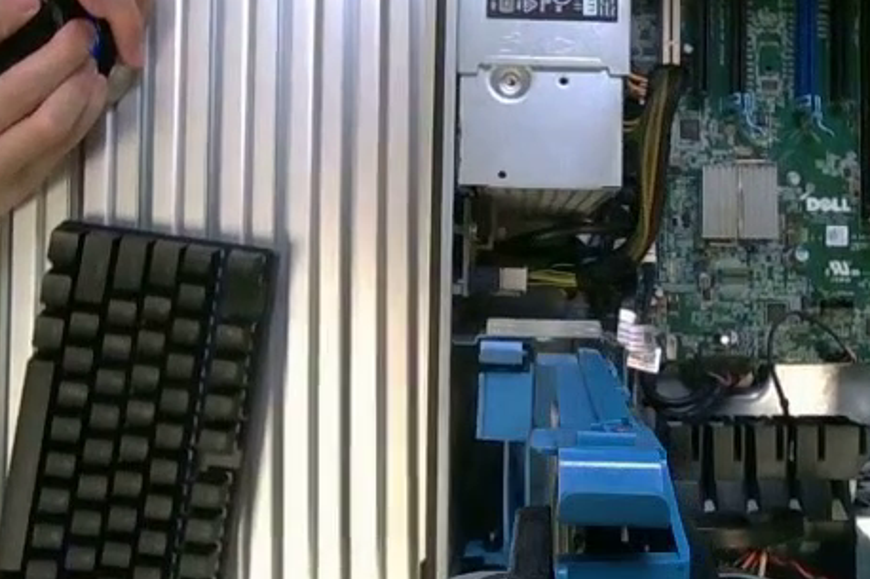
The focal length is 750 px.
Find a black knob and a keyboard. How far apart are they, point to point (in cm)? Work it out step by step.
Black knob: at (57, 4), depth ~ 40.6 cm
Keyboard: at (151, 327), depth ~ 40.3 cm
Offset in the image plane ~ 18.5 cm
Depth offset = 40.6 - 40.3 = 0.3 cm
Straight-line distance = sqrt(offset in the image plane**2 + depth offset**2) = sqrt(18.5**2 + 0.3**2) = 18.5 cm
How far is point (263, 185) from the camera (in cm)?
44.3
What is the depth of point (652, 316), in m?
0.42
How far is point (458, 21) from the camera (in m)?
0.28
